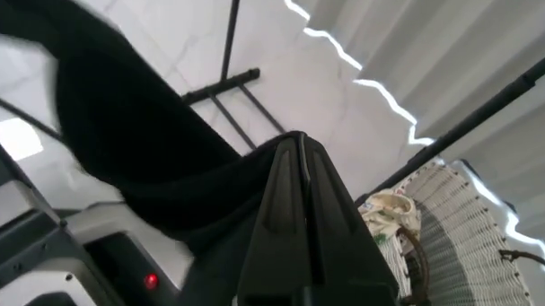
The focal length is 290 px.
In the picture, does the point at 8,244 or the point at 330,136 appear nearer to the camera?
the point at 8,244

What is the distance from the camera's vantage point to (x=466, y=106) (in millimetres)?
1205

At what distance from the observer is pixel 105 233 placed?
625 mm

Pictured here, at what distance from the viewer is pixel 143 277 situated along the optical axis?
0.608 m

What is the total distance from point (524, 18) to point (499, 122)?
1.225ft

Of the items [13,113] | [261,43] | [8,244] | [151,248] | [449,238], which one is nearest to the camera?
[8,244]

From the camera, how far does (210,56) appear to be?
1.330m

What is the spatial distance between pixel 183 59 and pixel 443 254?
3.986 ft

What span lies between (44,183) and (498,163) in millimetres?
1744

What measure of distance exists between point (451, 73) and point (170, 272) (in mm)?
1309

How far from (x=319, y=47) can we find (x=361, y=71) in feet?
0.879

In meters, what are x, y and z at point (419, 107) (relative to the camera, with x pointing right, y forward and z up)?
(0.719, 1.415, 0.226)

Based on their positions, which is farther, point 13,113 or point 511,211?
point 511,211

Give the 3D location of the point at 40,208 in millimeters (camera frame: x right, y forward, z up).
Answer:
(-311, 385, -75)

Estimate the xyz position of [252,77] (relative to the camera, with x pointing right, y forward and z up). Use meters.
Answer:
(-0.092, 1.311, 0.342)

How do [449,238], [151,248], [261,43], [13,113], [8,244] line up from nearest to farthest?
[8,244]
[151,248]
[449,238]
[13,113]
[261,43]

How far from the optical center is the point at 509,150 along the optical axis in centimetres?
120.5

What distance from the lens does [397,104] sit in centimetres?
148.6

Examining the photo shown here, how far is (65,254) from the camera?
37.8cm

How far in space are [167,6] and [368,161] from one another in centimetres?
121.3

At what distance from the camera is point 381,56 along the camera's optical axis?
4.626 feet

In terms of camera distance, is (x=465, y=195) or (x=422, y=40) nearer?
(x=465, y=195)

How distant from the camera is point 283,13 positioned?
164.7 centimetres
